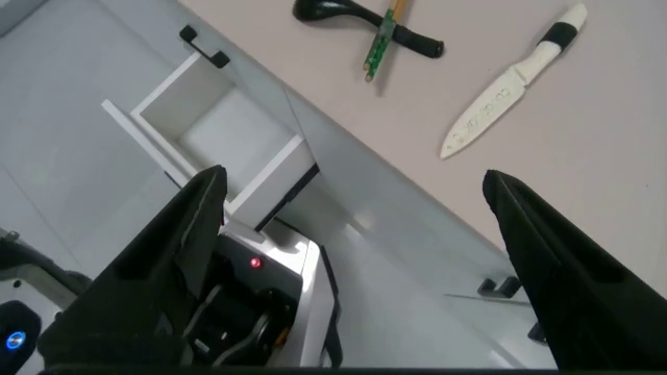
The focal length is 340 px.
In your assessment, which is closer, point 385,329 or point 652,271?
point 652,271

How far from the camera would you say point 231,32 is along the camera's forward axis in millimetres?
367

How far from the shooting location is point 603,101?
31.6 centimetres

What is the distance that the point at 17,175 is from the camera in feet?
4.281

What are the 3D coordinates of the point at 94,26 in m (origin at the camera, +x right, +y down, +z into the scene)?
(-1.001, -0.682, 1.406)

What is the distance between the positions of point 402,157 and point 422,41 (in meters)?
0.126

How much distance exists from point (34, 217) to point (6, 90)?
58.9 centimetres

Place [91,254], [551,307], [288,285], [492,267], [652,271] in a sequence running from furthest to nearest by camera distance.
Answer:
[91,254], [288,285], [492,267], [652,271], [551,307]

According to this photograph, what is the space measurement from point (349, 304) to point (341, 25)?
2.684 ft

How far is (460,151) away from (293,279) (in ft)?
2.145

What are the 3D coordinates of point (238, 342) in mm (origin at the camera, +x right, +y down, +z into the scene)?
(-233, 387, 840)

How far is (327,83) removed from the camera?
33.9 cm

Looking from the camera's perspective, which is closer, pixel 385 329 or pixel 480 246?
pixel 480 246

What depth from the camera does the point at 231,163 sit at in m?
0.759

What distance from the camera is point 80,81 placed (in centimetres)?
135.4

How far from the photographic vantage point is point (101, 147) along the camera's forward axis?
127.9cm

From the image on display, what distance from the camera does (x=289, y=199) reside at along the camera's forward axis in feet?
2.558

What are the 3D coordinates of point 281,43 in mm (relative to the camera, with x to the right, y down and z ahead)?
(-53, -154, 358)

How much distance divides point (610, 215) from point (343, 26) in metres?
0.308

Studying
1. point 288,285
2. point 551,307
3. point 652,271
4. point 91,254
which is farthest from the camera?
point 91,254

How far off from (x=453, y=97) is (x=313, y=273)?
0.634 metres

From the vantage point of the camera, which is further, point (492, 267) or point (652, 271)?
point (492, 267)

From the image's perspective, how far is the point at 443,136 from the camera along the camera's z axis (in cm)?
31.4
